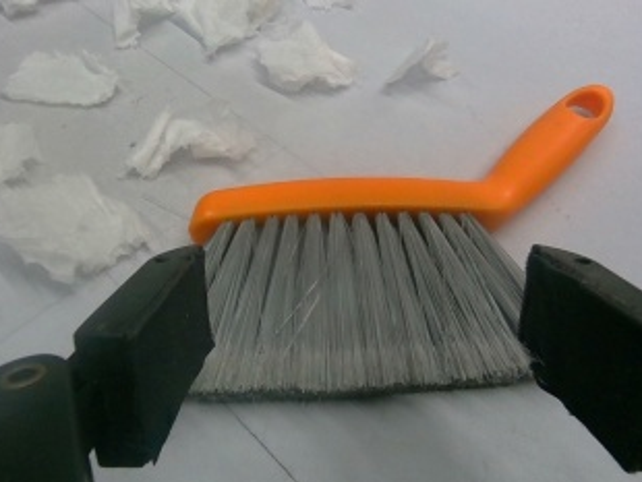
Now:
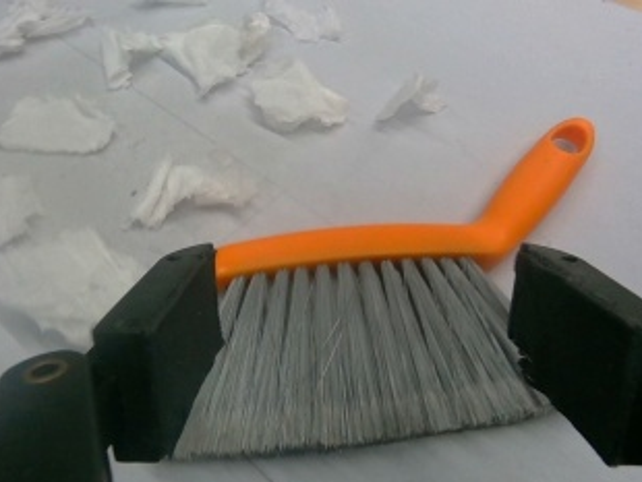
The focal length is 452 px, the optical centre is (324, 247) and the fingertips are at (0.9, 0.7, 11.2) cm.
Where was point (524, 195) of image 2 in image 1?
[534, 155]
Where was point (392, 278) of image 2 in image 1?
[386, 230]
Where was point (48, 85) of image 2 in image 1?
[58, 42]
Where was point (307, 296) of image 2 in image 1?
[296, 244]
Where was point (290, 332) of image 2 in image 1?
[276, 276]
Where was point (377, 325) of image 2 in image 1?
[367, 275]
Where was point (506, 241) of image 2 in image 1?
[512, 200]
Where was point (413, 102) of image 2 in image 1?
[422, 66]
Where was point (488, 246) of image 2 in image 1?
[491, 204]
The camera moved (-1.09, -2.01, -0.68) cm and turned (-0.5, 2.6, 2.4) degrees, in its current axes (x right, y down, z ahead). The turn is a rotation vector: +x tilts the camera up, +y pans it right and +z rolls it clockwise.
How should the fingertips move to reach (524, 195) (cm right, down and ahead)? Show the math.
Same point in image 1: (534, 155)
Lens distortion: small
With the camera's turn undone = (534, 155) rotated by (0.5, -2.6, -2.4) degrees = (506, 145)
Parallax in y = 145 - 195 = -50 px
Pixels from centre = 145 - 247 = -102 px
Depth = (focal length · move down - pixels from centre · move ahead) / parallax = (452 · (-2.01) - (-102) · (-0.68)) / (-50) = (-908.52 - 69.36) / (-50) = -977.88 / (-50) = 19.6 cm
Right of the camera = (x - centre x) · depth / focal length = (524 - 324) · 19.6 / 452 = 8.7 cm
Down from the camera = (y - centre y) · depth / focal length = (195 - 247) · 19.6 / 452 = -2.3 cm
Offset = (right, down, depth) - fingertips = (8.7, -2.3, 19.6) - (0.9, 0.7, 11.2) = (7.8, -3.0, 8.4) cm
Between the fingers? no
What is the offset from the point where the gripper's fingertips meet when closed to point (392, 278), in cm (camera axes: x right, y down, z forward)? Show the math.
Same point in image 1: (386, 230)
Lens distortion: small
With the camera's turn undone = (386, 230) rotated by (0.5, -2.6, -2.4) degrees = (364, 224)
Parallax in y = 224 - 278 = -54 px
Pixels from centre = 224 - 247 = -23 px
Depth = (focal length · move down - pixels from centre · move ahead) / parallax = (452 · (-2.01) - (-23) · (-0.68)) / (-54) = (-908.52 - 15.64) / (-54) = -924.16 / (-54) = 17.1 cm
Right of the camera = (x - centre x) · depth / focal length = (392 - 324) · 17.1 / 452 = 2.6 cm
Down from the camera = (y - centre y) · depth / focal length = (278 - 247) · 17.1 / 452 = 1.2 cm
Offset = (right, down, depth) - fingertips = (2.6, 1.2, 17.1) - (0.9, 0.7, 11.2) = (1.7, 0.5, 5.9) cm
Between the fingers? no
